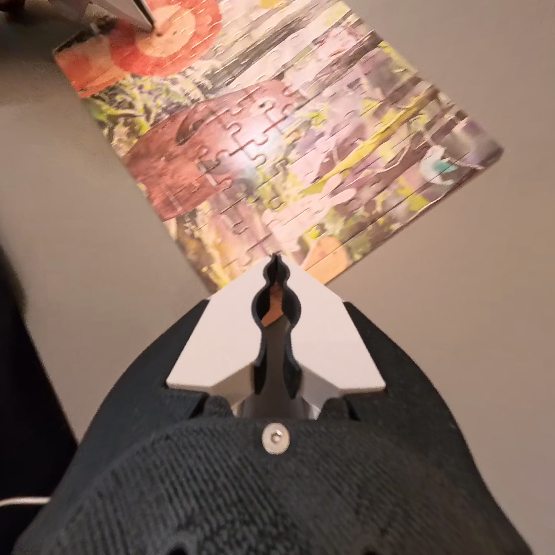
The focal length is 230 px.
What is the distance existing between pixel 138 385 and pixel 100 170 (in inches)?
7.47

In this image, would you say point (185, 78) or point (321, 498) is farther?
point (185, 78)

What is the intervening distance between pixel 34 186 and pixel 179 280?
146 mm

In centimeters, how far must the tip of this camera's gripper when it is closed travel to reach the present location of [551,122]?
20.6

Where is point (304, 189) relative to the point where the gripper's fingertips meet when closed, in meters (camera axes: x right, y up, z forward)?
(0.019, 0.047, 0.011)

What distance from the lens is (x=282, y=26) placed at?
7.43 inches

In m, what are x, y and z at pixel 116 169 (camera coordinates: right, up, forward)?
(-0.124, 0.083, 0.179)

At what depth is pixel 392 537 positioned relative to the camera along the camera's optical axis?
0.038 metres

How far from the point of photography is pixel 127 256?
0.547 feet

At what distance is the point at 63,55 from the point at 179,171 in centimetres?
16.3

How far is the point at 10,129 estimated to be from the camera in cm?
19.4

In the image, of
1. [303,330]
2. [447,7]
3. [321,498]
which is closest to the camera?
[321,498]

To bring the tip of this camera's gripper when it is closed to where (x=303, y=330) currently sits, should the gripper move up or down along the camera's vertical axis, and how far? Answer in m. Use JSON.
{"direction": "down", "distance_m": 0.033}

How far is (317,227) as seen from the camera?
15.9 cm

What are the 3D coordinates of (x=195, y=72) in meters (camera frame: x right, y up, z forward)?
(-0.066, 0.165, 0.188)

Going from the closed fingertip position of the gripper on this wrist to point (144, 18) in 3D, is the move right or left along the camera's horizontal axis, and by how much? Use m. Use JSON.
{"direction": "left", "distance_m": 0.108}

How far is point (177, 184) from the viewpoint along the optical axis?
0.567ft

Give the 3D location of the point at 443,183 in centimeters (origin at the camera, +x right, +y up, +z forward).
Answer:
(11.2, 6.3, 15.6)

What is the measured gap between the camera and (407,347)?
0.141m

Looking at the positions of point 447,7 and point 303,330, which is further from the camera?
point 447,7

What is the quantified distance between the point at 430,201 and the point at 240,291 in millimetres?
142

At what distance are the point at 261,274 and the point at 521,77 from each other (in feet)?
0.767

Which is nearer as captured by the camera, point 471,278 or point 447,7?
point 471,278

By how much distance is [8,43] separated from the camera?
0.210 metres

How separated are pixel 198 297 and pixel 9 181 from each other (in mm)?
187

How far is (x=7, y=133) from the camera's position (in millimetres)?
194

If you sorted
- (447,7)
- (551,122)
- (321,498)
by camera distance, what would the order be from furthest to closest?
(447,7), (551,122), (321,498)
